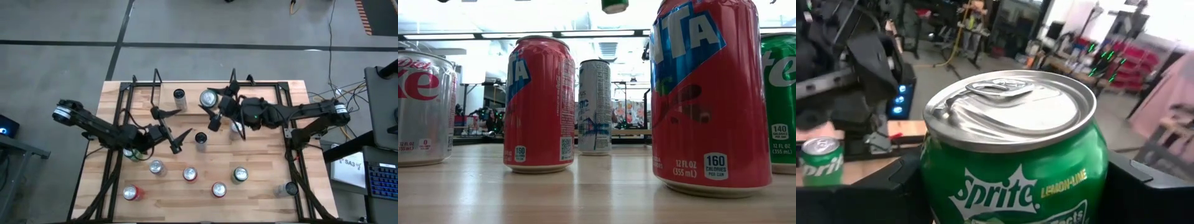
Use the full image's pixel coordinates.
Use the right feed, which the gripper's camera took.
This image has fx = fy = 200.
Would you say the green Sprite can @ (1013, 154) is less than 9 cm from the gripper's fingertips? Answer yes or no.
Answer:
Yes
